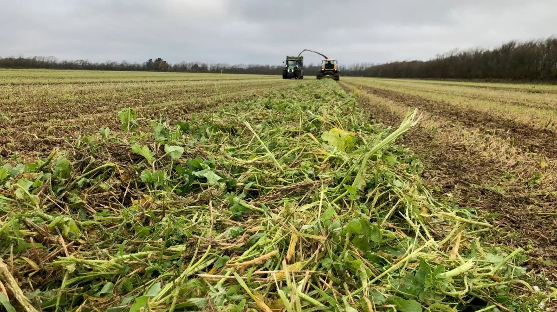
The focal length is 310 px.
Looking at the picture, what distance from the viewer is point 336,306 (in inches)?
60.2

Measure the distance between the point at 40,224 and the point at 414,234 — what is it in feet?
8.66

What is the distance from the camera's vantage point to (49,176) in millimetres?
2547

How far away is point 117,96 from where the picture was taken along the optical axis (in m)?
11.1

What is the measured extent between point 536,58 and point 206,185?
41565mm

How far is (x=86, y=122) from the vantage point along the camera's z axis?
6293mm

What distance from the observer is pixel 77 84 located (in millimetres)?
15305

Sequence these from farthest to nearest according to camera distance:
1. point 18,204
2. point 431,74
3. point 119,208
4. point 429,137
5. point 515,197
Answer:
1. point 431,74
2. point 429,137
3. point 515,197
4. point 119,208
5. point 18,204

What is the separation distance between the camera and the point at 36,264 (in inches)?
68.3

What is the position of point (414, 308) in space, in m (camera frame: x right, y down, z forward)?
(0.70, 0.79, 1.61)

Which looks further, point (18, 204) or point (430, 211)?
point (430, 211)

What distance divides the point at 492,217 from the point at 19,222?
3876 mm

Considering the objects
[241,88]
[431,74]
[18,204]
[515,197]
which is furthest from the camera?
[431,74]

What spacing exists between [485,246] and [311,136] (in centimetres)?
204

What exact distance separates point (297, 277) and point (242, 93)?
43.8ft

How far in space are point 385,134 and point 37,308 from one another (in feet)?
14.3

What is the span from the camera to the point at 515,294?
2.08m

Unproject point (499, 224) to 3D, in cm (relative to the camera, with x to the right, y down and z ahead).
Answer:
(217, 68, 307)

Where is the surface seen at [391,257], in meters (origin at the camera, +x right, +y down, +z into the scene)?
(0.75, 0.67, 2.07)

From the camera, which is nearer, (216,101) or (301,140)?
(301,140)

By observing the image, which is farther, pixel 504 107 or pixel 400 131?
pixel 504 107

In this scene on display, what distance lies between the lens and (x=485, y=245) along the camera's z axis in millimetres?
2625

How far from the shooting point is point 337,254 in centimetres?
191
